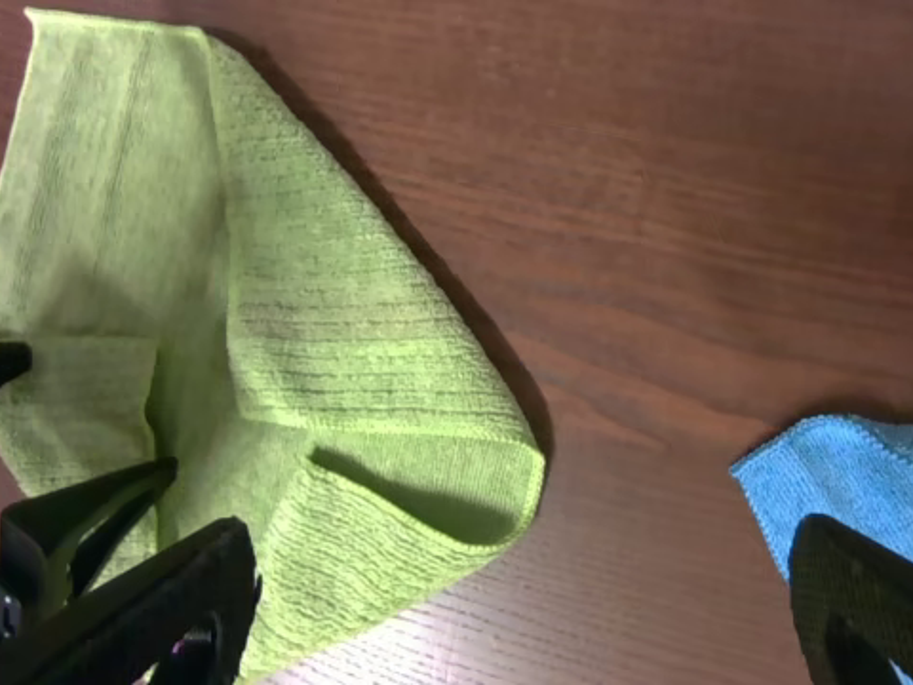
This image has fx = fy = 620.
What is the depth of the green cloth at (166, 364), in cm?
29.4
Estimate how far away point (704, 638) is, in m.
0.243
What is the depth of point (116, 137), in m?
0.301
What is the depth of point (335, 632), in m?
0.260
